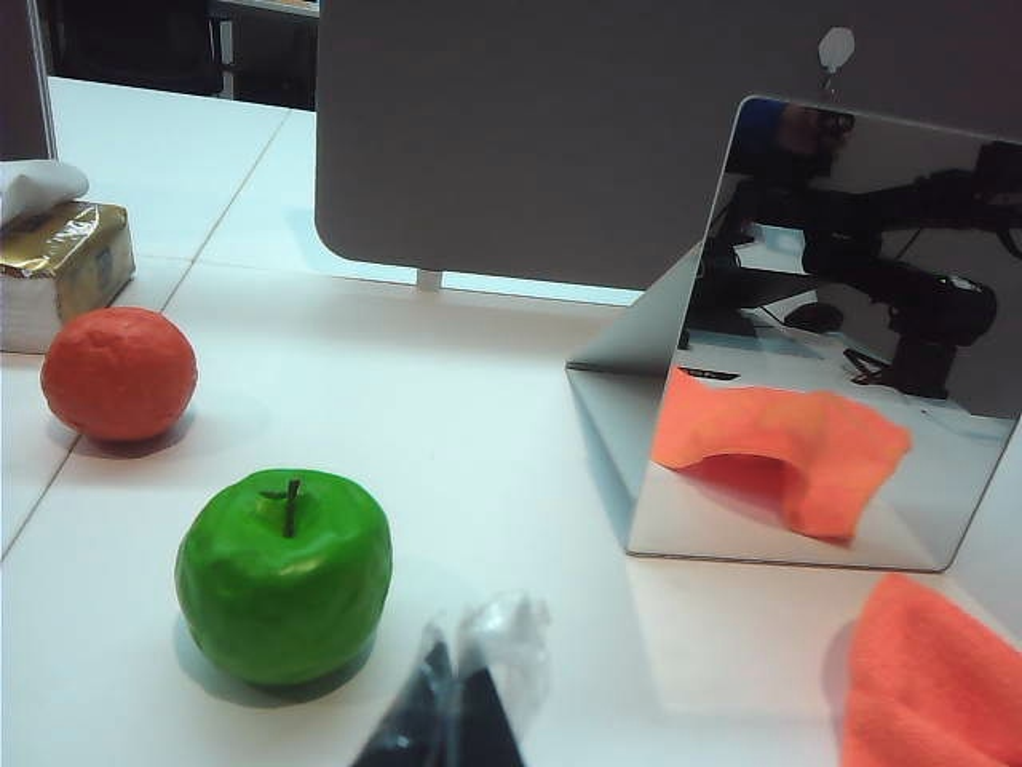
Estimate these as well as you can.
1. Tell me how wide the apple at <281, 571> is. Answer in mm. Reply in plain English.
77 millimeters or so.
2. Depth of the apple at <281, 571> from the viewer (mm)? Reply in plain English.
255 millimeters from the camera.
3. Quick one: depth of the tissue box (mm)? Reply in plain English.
About 463 millimeters from the camera.
